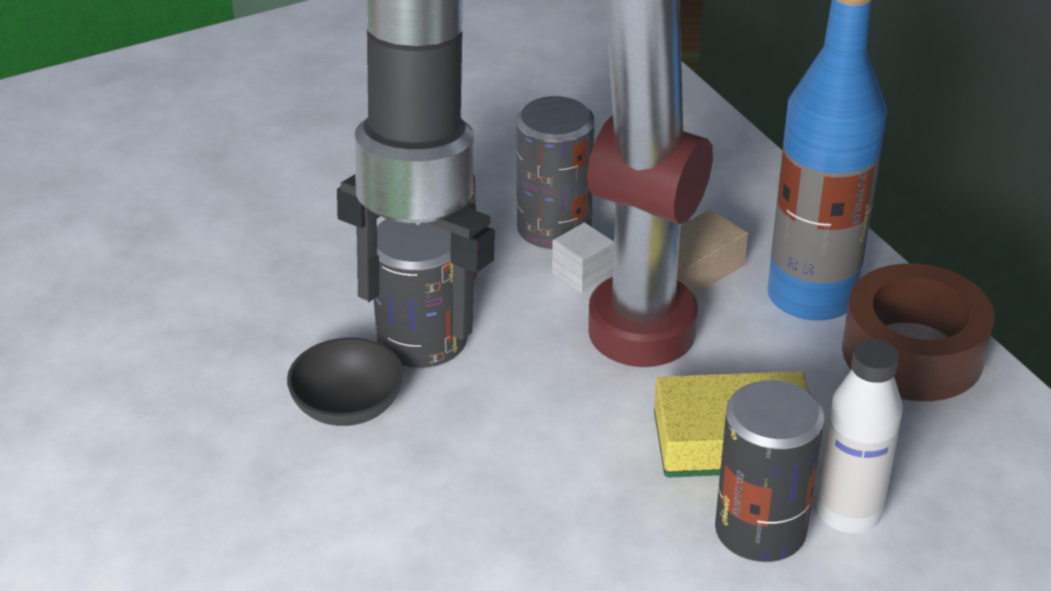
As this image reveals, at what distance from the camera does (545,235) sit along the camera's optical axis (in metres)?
1.456

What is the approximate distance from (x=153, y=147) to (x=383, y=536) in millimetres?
551

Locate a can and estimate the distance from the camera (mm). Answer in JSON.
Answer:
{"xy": [553, 168], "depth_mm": 1410}

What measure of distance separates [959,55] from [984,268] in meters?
0.226

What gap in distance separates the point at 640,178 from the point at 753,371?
0.670 ft

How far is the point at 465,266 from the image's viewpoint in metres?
0.954

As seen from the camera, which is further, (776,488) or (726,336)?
(726,336)

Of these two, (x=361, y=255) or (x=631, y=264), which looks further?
(x=631, y=264)

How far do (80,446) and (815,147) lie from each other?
607 mm

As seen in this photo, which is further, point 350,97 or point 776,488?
point 350,97

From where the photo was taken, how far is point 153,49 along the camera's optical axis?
1.729 metres

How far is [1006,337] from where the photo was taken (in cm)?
174.6

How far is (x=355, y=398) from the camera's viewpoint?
52.02 inches

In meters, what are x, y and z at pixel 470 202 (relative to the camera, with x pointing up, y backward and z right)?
(0.076, -1.376, -0.045)

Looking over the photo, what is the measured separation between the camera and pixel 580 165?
1.416m

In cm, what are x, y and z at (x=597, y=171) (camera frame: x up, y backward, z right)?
(9.3, -126.2, 5.4)

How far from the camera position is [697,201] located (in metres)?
1.285

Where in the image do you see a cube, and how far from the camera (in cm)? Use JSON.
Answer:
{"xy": [583, 257], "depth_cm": 140.3}

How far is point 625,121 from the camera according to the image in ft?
3.988
